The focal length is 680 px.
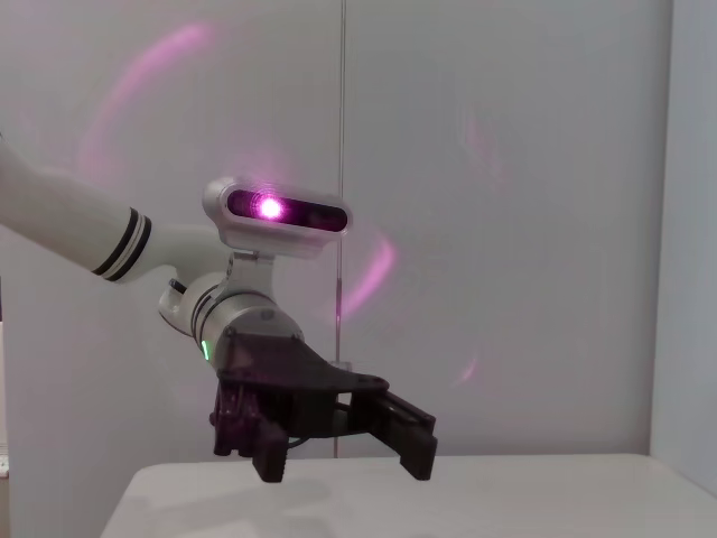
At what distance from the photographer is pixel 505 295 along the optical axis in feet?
2.508

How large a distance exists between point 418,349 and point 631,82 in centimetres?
37.7

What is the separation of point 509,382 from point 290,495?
27.9 cm

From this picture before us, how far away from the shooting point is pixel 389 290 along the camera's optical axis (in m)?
0.748

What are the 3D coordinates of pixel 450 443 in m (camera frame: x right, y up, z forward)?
(0.097, -0.198, 0.780)

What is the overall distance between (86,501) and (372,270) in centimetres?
39.6

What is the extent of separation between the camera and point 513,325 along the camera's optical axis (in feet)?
2.527

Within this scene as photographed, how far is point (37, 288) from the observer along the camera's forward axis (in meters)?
0.710

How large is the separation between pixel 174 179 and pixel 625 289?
51.5 cm

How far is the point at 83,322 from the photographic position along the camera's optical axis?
0.720 meters

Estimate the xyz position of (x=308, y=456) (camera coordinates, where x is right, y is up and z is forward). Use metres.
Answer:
(-0.065, -0.210, 0.768)

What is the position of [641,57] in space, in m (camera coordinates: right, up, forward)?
(0.302, 0.234, 0.752)

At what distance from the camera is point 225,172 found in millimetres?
709

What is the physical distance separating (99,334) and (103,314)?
22mm

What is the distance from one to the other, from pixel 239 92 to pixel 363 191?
6.43 inches

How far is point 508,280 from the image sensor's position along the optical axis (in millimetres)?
763

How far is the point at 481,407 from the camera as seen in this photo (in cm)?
77.7

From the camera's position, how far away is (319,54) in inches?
27.83
